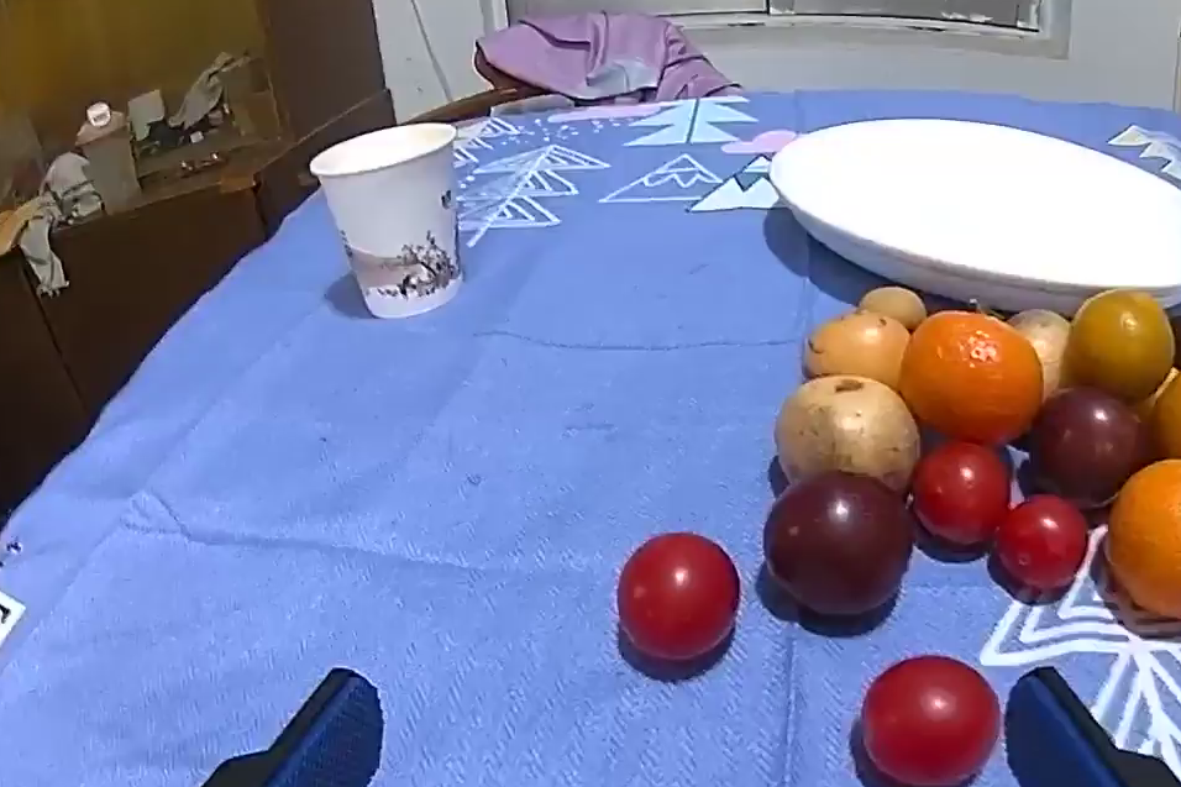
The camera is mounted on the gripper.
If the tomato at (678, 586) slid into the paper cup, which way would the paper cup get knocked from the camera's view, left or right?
left
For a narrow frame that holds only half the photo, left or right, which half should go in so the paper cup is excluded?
right
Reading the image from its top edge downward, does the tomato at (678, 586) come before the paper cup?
no
